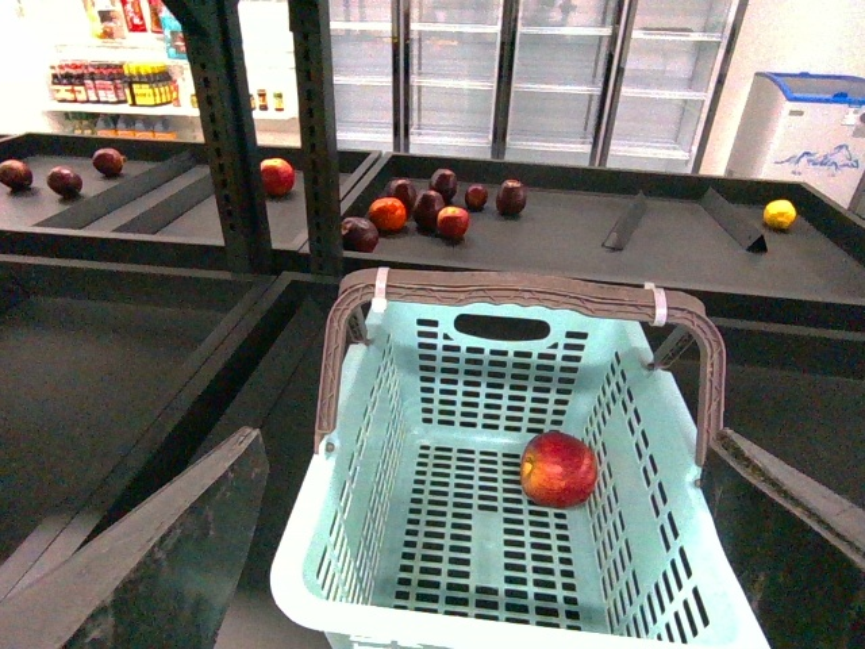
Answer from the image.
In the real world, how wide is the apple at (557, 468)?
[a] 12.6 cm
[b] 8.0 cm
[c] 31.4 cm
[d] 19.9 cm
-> [b] 8.0 cm
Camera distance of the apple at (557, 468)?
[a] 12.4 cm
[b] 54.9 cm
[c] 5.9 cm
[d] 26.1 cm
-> [b] 54.9 cm
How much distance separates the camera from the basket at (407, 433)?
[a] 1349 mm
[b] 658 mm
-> [b] 658 mm
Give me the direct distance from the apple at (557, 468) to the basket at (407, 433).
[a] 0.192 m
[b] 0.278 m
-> [a] 0.192 m
